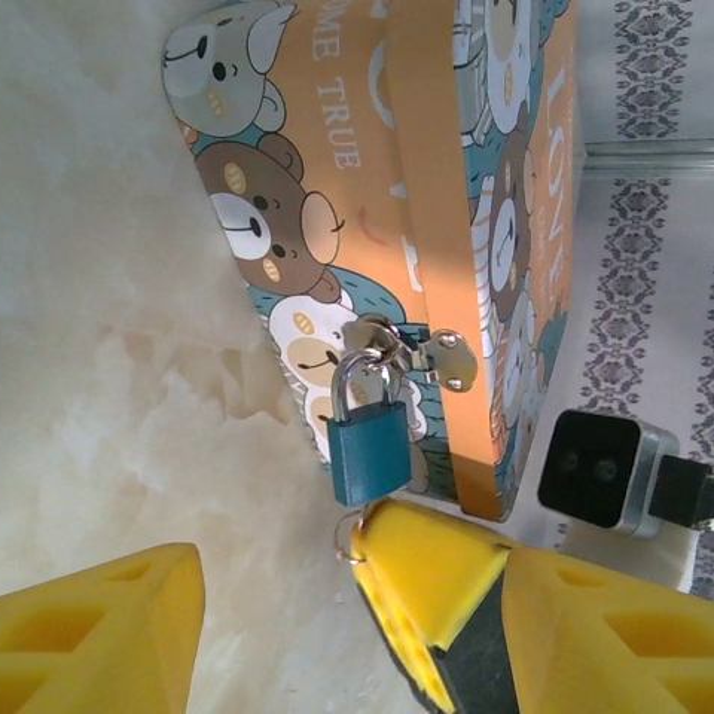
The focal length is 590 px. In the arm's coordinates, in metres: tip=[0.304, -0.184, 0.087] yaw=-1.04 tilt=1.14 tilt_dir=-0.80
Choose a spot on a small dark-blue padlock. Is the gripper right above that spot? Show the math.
Small dark-blue padlock: at (369, 446)
Where the gripper would land: (46, 484)
Error right in the picture ≈ 0.064 m
Error up in the picture ≈ -0.005 m, after correcting for the viewing angle (in raw pixels, the point is above the landing spot)
Picture right, in the arm's axes = (cos(yaw), sin(yaw)) = (cos(-1.04), sin(-1.04)) = (0.506, -0.862)
Picture up, in the arm's axes = (-sin(yaw), cos(yaw)) = (0.862, 0.506)
Move = error right × picture right + error up × picture up = 0.064 × (0.506, -0.862) + (-0.005) × (0.862, 0.506) = (0.028, -0.058) m
Goal = tip + move = (0.304, -0.184) + (0.028, -0.058) = (0.332, -0.242) m
Length of the move = √(0.028² + (-0.058)²) = 0.064 m
Lined up (within 0.02 m)? 0.064 ≥ 0.02, so no
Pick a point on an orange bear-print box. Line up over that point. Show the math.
Orange bear-print box: at (380, 145)
Where the gripper would land: (46, 484)
Error right in the picture ≈ 0.045 m
Error up in the picture ≈ 0.071 m
Picture right, in the arm's axes = (cos(yaw), sin(yaw)) = (cos(-1.04), sin(-1.04)) = (0.506, -0.862)
Picture up, in the arm's axes = (-sin(yaw), cos(yaw)) = (0.862, 0.506)
Move = error right × picture right + error up × picture up = 0.045 × (0.506, -0.862) + 0.071 × (0.862, 0.506) = (0.084, -0.003) m
Goal = tip + move = (0.304, -0.184) + (0.084, -0.003) = (0.388, -0.187) m
Length of the move = √(0.084² + (-0.003)²) = 0.084 m
Lined up to begin with (within 0.02 m)? 0.084 ≥ 0.02, so no
